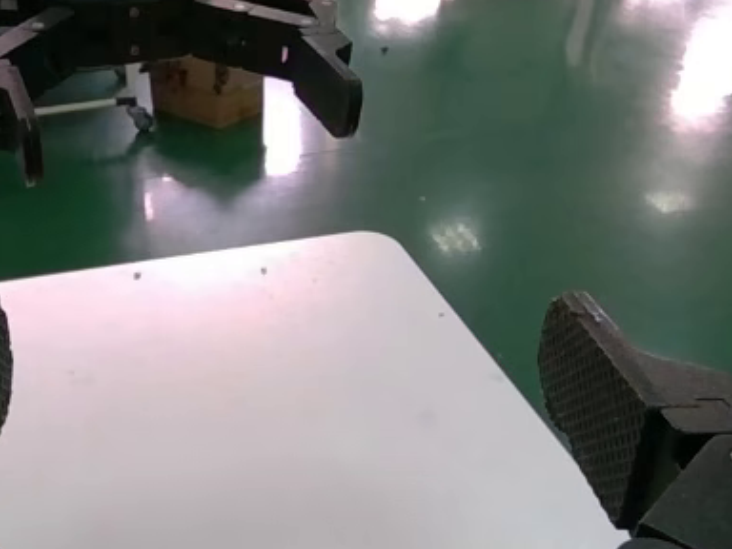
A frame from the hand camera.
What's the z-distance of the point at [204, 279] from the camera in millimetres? 894 mm
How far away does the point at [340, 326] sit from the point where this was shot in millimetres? 843 mm
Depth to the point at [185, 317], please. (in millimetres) 837 mm
